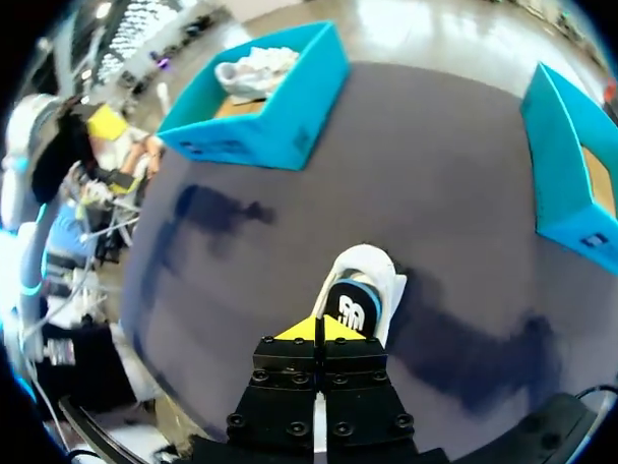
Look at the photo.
**Question:** What is the distance between the camera and the spot at <421, 256>?
[A] 0.15 m
[B] 0.25 m
**Answer:** [B]

**Question:** What's the depth of the spot at <253, 109> in this frame?
[A] 0.24 m
[B] 0.45 m
[C] 0.84 m
**Answer:** [B]

**Question:** How far away does the spot at <279, 156> sit from the point where this was shot?
[A] 0.32 m
[B] 0.70 m
[C] 1.51 m
**Answer:** [A]

**Question:** What's the distance from my viewpoint to the spot at <260, 208>?
[A] 0.69 m
[B] 0.37 m
[C] 0.19 m
**Answer:** [B]

**Question:** Out of the spot at <219, 207> and the spot at <366, 308>, which one is the farther away?
[A] the spot at <366, 308>
[B] the spot at <219, 207>
**Answer:** [B]

**Question:** Using depth, how far is the spot at <421, 256> from the spot at <366, 308>?
[A] 0.07 m
[B] 0.04 m
[C] 0.22 m
[D] 0.13 m
**Answer:** [D]

**Question:** Estimate the camera's range to the spot at <186, 230>.
[A] 0.44 m
[B] 0.25 m
**Answer:** [A]

**Question:** How far is the spot at <186, 230> to the spot at <253, 109>?
[A] 0.63 m
[B] 0.33 m
**Answer:** [B]

